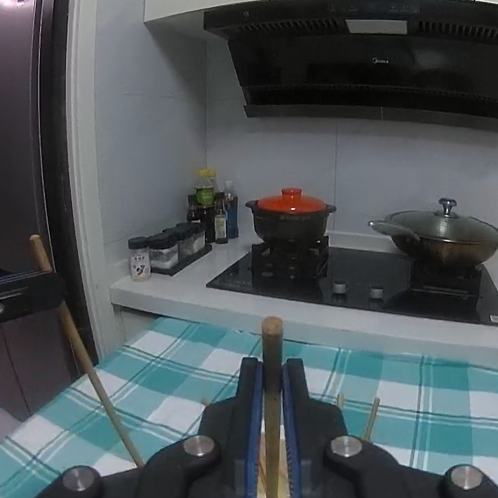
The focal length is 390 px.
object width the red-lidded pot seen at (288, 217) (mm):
201
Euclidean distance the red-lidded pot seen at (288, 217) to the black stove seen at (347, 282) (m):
0.23
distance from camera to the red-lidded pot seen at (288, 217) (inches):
39
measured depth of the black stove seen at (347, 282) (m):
1.00
